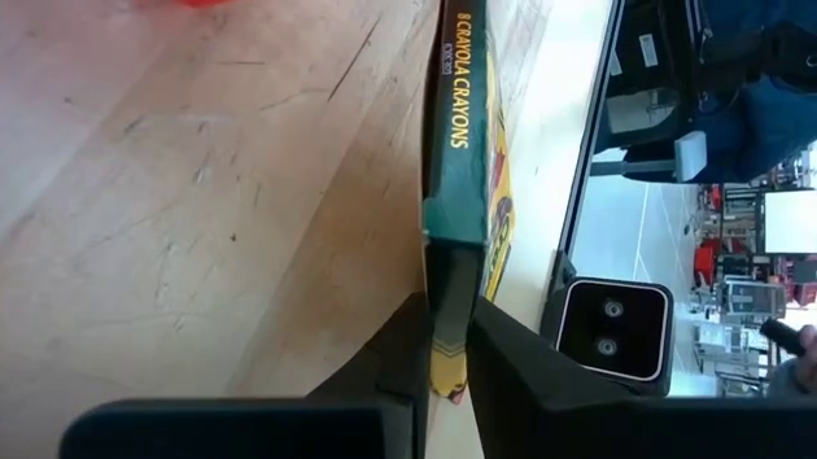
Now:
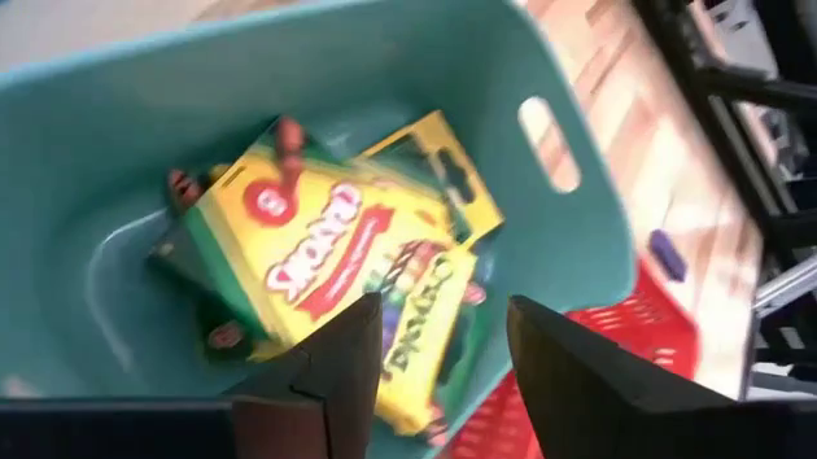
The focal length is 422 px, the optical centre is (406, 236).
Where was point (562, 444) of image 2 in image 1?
on the gripper
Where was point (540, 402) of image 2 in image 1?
on the gripper
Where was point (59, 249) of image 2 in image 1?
out of view
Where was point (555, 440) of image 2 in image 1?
on the gripper
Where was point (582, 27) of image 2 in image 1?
out of view
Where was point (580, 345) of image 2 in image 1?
on the gripper
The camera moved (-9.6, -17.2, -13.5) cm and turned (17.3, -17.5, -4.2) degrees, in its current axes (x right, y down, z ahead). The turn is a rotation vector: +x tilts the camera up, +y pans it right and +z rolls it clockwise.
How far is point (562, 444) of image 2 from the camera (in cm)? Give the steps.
Match in image 1: it moves with the camera, so can't triangulate
Estimated depth ≈ 7.7 cm
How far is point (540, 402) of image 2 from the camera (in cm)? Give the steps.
Match in image 1: it moves with the camera, so can't triangulate
Estimated depth ≈ 8.6 cm
